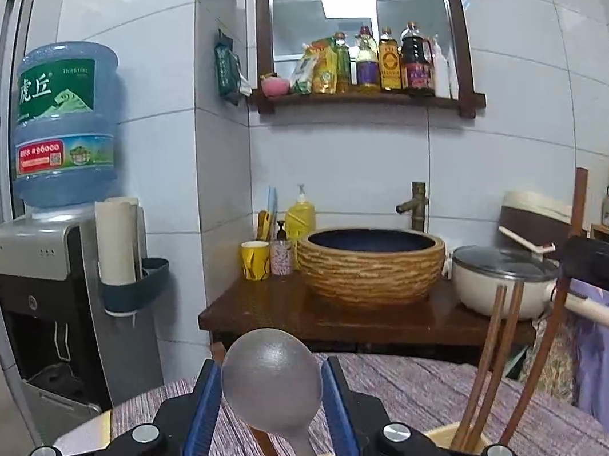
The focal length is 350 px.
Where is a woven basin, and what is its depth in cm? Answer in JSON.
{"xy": [366, 268], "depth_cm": 70.8}
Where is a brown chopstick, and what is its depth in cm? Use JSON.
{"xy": [462, 431], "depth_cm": 18.7}
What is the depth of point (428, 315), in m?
0.740
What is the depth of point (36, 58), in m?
0.512
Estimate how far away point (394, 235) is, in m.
0.967
